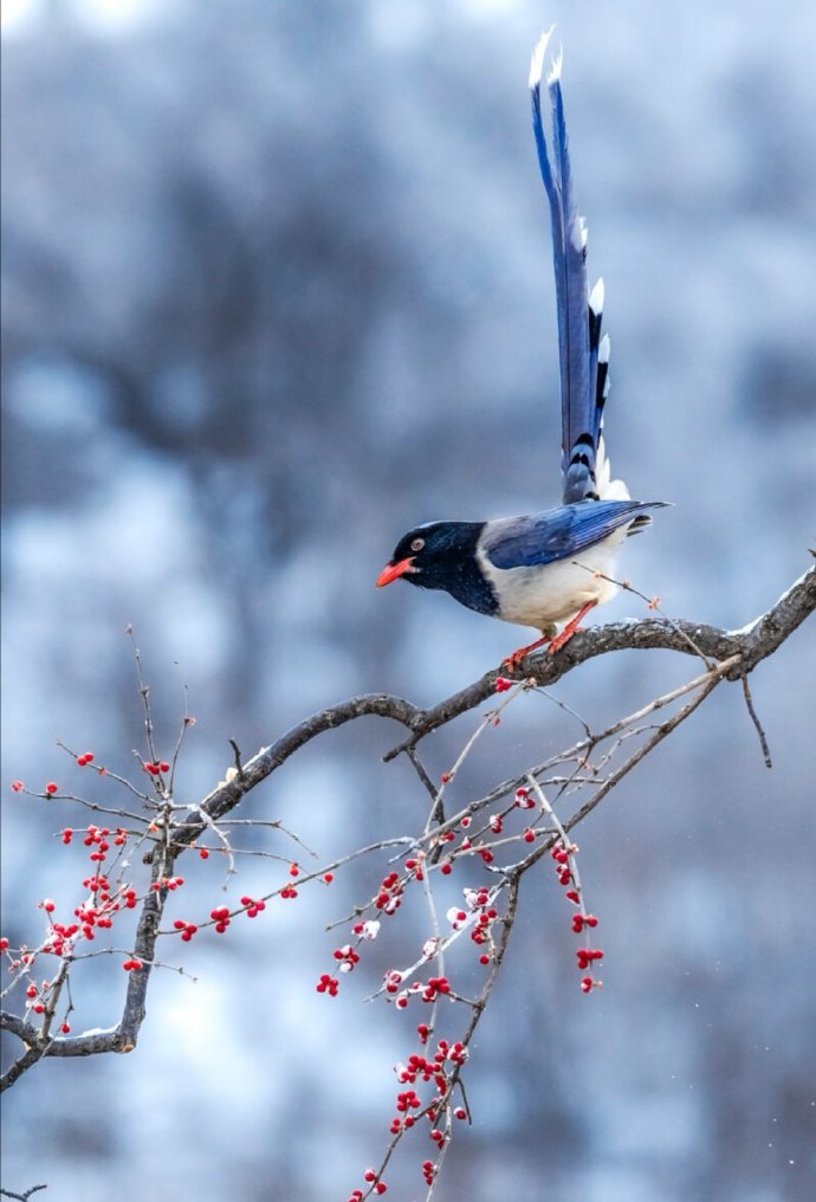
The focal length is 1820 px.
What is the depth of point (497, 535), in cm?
160.1
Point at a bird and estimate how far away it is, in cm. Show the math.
Pixel: (593, 501)
Edges: (511, 669), (549, 33)
Size in pixels = sqrt((549 - 511)^2 + (669 - 33)^2) = 637 px
Physical size: about 56.0 cm
Distance from the camera = focal length * physical size / size in pixels = 1820 * 56.0 / 637 = 160.0 cm
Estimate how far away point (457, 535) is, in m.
1.616
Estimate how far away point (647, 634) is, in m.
1.503
